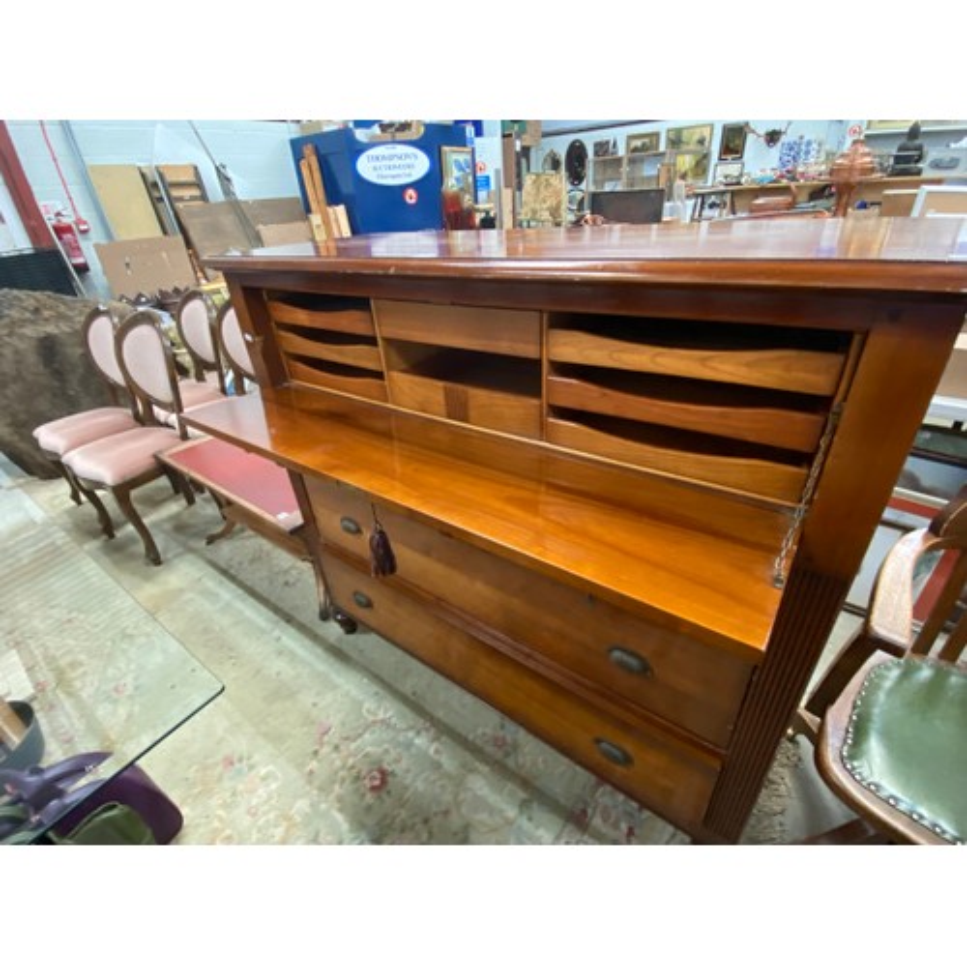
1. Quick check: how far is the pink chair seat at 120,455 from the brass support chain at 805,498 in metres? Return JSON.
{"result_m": 2.32}
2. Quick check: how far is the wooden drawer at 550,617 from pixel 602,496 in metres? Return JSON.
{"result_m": 0.27}
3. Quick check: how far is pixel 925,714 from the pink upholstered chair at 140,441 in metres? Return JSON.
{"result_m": 2.59}
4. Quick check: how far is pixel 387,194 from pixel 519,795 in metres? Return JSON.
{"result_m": 2.73}
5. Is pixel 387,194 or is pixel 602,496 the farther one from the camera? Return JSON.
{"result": "pixel 387,194"}
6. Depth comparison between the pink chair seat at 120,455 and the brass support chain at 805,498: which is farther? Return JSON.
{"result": "pink chair seat"}
